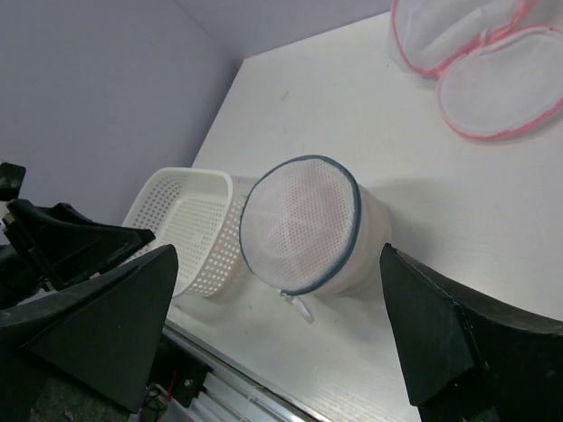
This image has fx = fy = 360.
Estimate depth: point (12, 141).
Close to 69.0 centimetres.

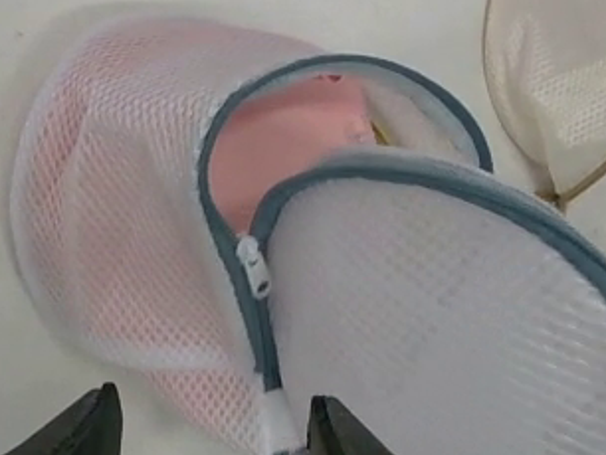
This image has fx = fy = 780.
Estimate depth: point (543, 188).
Close to 61.5 centimetres.

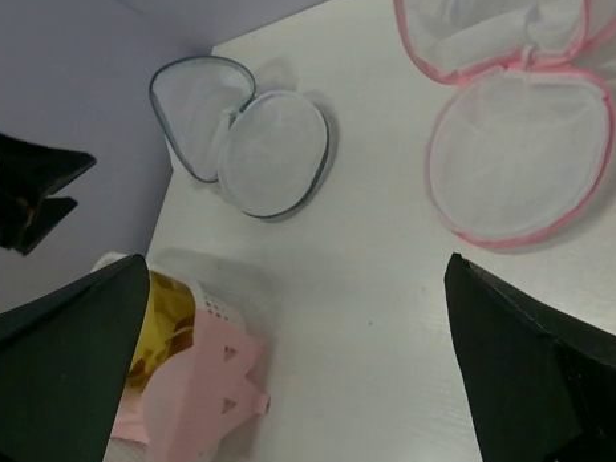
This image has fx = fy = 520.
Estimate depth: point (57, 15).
Close to 79.6 centimetres.

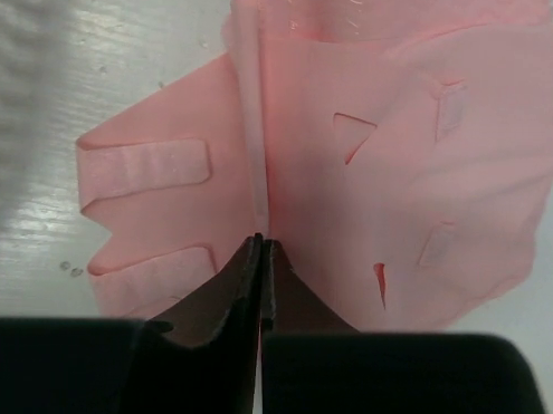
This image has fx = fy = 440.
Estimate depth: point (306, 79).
Close to 14.0 centimetres.

